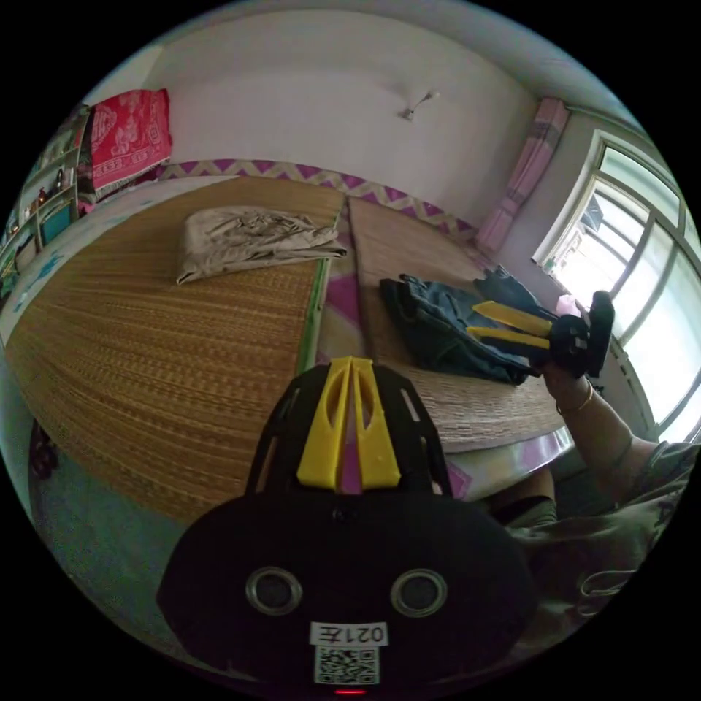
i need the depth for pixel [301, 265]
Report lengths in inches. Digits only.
19.2
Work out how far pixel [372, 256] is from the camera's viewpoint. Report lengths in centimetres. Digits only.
68.6
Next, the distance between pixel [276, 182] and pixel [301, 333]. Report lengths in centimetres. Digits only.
162.6
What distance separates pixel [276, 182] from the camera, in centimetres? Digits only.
119.4
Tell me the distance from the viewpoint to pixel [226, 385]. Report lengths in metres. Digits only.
0.256
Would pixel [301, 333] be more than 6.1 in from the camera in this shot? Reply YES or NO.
YES
